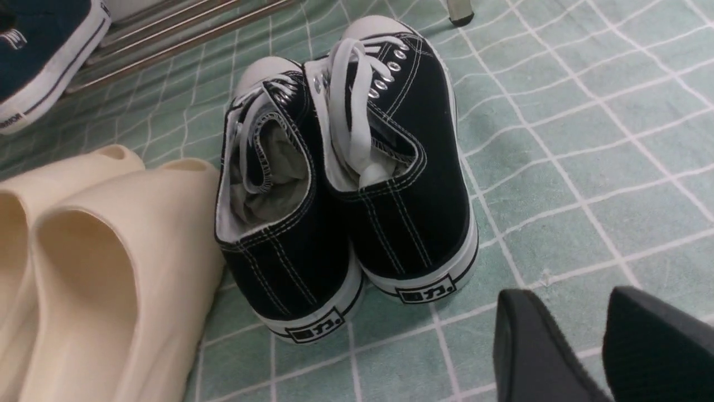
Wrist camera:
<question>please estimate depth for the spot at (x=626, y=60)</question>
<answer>13.7 inches</answer>
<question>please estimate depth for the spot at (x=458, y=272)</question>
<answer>10.4 inches</answer>
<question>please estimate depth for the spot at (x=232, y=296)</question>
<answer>13.1 inches</answer>
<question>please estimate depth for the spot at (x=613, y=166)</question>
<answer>11.4 inches</answer>
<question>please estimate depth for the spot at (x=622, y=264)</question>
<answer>9.8 inches</answer>
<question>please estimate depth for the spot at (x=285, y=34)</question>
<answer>23.0 inches</answer>
